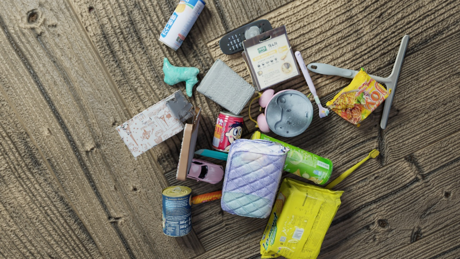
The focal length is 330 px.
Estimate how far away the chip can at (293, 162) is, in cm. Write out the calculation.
Edges: (250, 137), (332, 170)
Actual size parallel to the image plane: about 22.6 cm
Size in pixels = sqrt((332 - 250)^2 + (170 - 137)^2) = 88 px
Depth = focal length * actual size / size in pixels = 330 * 22.6 / 88 = 84.8 cm
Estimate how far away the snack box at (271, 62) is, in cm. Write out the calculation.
Edges: (261, 33), (279, 83)
Actual size parallel to the image plane: about 12.8 cm
Size in pixels = sqrt((279 - 261)^2 + (83 - 33)^2) = 53 px
Depth = focal length * actual size / size in pixels = 330 * 12.8 / 53 = 79.7 cm
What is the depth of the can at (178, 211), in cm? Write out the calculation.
Edges: (176, 185), (177, 236)
Actual size parallel to the image plane: about 13.1 cm
Size in pixels = sqrt((177 - 176)^2 + (236 - 185)^2) = 51 px
Depth = focal length * actual size / size in pixels = 330 * 13.1 / 51 = 84.8 cm
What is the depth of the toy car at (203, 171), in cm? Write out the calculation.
Edges: (189, 167), (223, 176)
Actual size parallel to the image plane: about 9.0 cm
Size in pixels = sqrt((223 - 189)^2 + (176 - 167)^2) = 35 px
Depth = focal length * actual size / size in pixels = 330 * 9.0 / 35 = 84.9 cm
